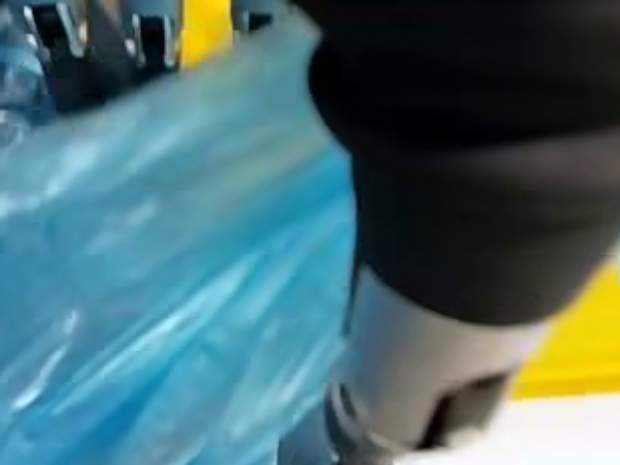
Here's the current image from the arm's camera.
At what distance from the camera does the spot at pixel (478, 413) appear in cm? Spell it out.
Nine centimetres.
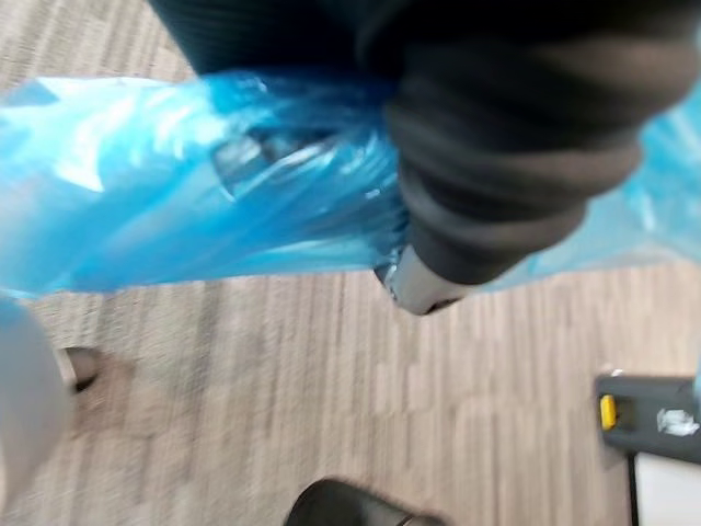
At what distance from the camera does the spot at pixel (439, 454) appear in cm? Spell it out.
Eighty-seven centimetres.
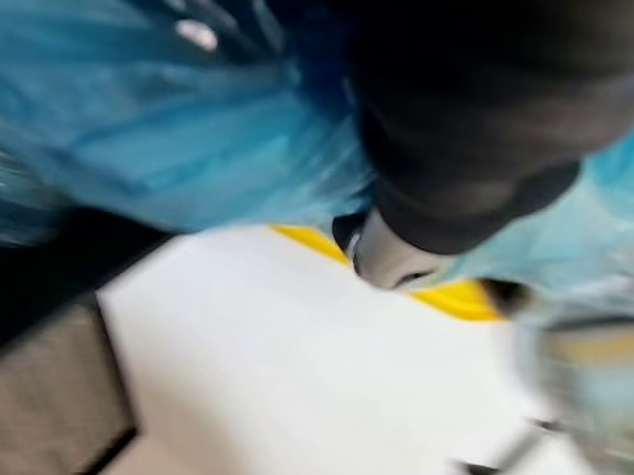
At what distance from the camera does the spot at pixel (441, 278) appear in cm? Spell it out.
Eleven centimetres.
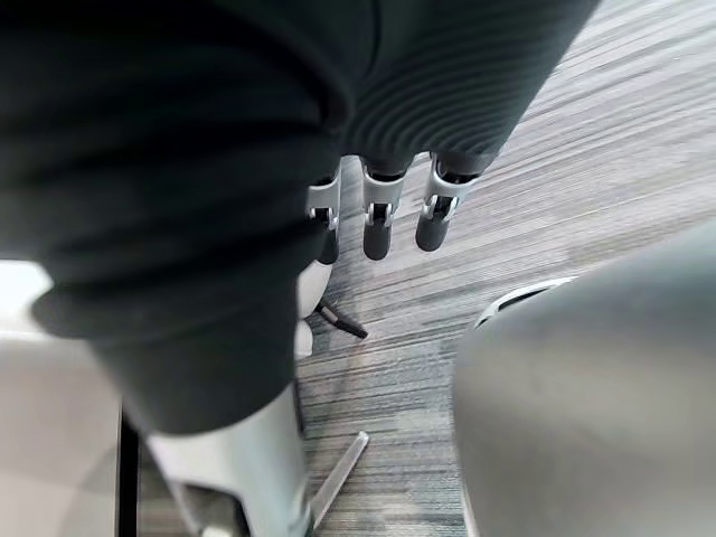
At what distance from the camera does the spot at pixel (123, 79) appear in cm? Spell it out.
Four centimetres.
